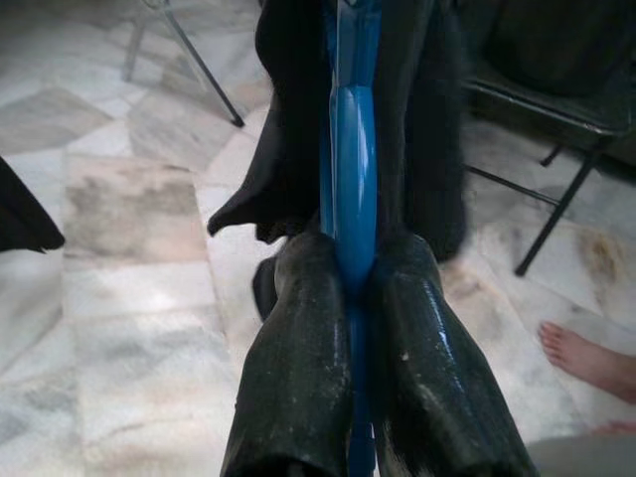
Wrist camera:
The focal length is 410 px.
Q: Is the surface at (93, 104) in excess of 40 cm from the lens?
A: yes
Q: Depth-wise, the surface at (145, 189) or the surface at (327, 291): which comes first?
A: the surface at (327, 291)
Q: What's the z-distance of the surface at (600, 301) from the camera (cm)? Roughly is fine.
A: 91 cm
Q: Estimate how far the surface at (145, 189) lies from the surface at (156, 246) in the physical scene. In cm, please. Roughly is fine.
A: 17 cm
